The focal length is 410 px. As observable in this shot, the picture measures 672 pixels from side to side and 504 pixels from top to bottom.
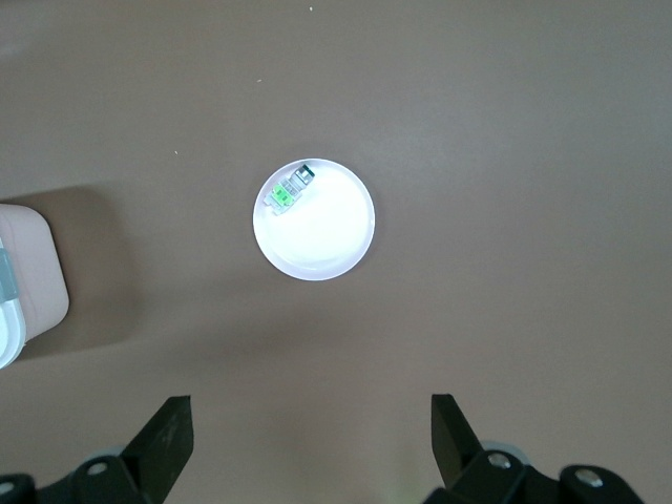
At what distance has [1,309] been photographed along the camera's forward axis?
0.494 meters

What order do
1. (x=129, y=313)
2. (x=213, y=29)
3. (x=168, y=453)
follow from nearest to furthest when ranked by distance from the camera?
(x=168, y=453), (x=213, y=29), (x=129, y=313)

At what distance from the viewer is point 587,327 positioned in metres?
0.652

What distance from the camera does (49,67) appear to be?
60.5cm

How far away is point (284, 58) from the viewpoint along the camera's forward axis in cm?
60.2

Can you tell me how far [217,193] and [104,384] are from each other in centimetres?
37.3

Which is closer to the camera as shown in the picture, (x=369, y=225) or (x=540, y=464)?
(x=369, y=225)

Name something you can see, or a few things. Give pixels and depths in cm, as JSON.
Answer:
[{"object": "pink plate", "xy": [326, 242], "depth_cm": 63.6}]

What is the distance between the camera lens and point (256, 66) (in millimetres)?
603

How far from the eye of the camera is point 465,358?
660 mm

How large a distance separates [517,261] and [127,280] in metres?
0.620

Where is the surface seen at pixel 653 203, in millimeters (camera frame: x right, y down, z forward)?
(490, -79, 625)

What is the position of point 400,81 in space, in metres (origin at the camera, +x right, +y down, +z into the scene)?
(0.093, -0.258, 0.605)

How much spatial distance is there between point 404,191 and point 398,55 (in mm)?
202

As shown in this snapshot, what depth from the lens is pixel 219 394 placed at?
0.670 m

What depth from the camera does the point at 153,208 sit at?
63.2 cm

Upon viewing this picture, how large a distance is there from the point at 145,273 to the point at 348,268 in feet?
1.060

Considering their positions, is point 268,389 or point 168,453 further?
point 268,389
